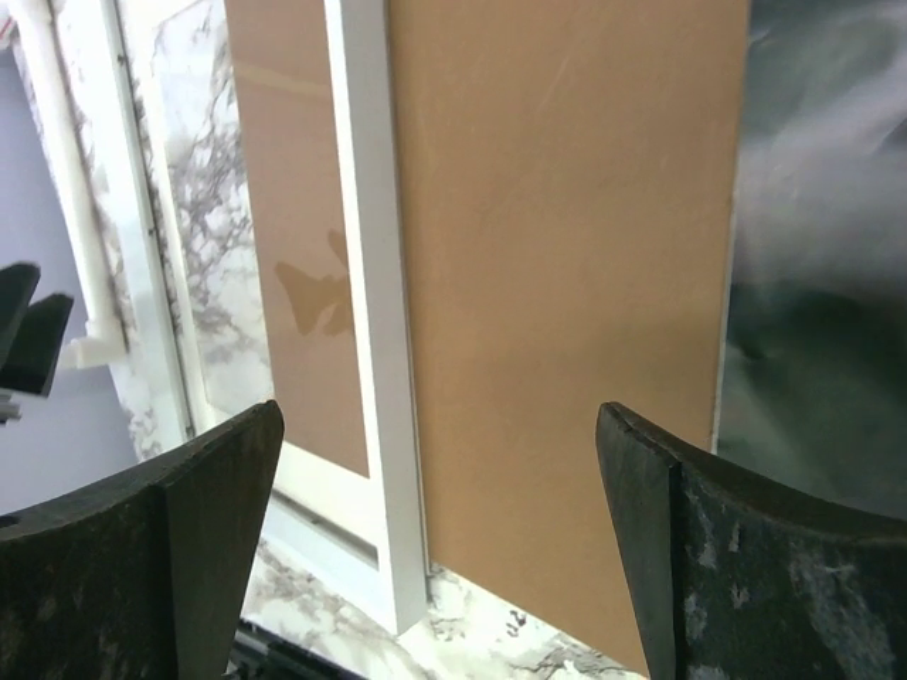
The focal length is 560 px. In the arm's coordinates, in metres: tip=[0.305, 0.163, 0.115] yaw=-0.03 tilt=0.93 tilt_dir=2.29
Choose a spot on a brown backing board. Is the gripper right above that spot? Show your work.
Brown backing board: at (569, 128)
Where the gripper would land: (613, 346)
Gap right in the image: about -0.021 m
Gap up in the image: about 0.083 m
Image right, in the arm's axes = (cos(yaw), sin(yaw)) = (cos(-0.03), sin(-0.03)) = (1.000, -0.030)
Image up, in the arm's axes = (-sin(yaw), cos(yaw)) = (0.030, 1.000)
Move = gap right * image right + gap up * image up = -0.021 * (1.000, -0.030) + 0.083 * (0.030, 1.000) = (-0.019, 0.084) m
Goal = tip + move = (0.305, 0.163) + (-0.019, 0.084) = (0.286, 0.247) m
Distance to move = sqrt((-0.019)^2 + 0.084^2) = 0.086 m
Lined up (within 0.02 m)? 0.086 >= 0.02, so no
